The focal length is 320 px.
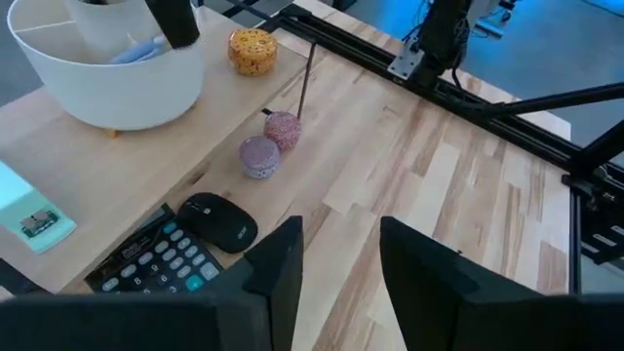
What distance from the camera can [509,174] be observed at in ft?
2.115

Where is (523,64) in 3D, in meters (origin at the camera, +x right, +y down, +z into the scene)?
(1.877, -1.017, 2.799)

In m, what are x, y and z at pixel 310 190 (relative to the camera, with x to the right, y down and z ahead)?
(-0.005, 0.020, 0.519)

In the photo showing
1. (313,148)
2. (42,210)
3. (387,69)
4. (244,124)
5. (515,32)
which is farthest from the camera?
(515,32)

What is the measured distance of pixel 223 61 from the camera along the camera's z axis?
1.389 ft

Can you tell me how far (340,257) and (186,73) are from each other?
1.019ft

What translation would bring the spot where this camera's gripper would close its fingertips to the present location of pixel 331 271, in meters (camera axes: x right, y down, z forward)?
(0.014, 0.111, 0.332)

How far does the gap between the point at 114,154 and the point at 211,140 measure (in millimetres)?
93

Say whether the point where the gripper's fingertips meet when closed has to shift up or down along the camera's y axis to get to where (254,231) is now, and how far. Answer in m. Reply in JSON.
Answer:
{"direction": "down", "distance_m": 0.055}

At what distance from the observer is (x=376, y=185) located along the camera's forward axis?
552mm

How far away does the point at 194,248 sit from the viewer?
403 millimetres

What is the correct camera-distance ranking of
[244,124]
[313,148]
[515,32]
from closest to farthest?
1. [244,124]
2. [313,148]
3. [515,32]

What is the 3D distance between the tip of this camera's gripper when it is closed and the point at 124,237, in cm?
24.2

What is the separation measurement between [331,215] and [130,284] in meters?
0.283

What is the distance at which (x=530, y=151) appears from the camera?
70.6cm

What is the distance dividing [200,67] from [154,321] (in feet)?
1.120

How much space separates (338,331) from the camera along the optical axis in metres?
0.396

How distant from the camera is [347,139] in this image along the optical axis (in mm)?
605

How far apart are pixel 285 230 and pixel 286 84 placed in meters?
0.366

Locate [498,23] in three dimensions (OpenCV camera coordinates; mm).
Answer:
(1913, -1596, 3227)

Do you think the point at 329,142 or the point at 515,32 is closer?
the point at 329,142

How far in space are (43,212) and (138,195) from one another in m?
0.069

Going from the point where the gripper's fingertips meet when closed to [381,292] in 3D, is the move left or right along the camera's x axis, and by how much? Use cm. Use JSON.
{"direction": "right", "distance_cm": 8.5}

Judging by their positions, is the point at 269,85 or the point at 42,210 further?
the point at 269,85

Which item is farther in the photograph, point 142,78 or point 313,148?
point 313,148

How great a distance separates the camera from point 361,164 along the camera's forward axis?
0.575 meters

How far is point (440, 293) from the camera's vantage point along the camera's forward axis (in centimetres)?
6.5
